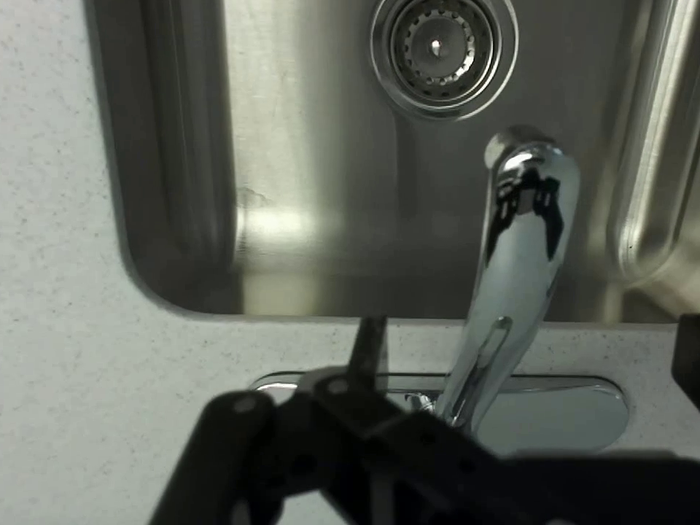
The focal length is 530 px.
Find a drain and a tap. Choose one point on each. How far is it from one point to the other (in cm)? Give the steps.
Drain: pixel (443, 41), depth ~ 43.2 cm
Tap: pixel (534, 177), depth ~ 14.8 cm
Difference across the image ~ 15.6 cm
Depth difference = 43.2 - 14.8 = 28.4 cm
Straight-line distance = sqrt(difference across the image**2 + depth difference**2) = sqrt(15.6**2 + 28.4**2) = 32.4 cm
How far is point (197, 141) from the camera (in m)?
0.40
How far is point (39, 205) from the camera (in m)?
0.28
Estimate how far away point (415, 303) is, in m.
0.41
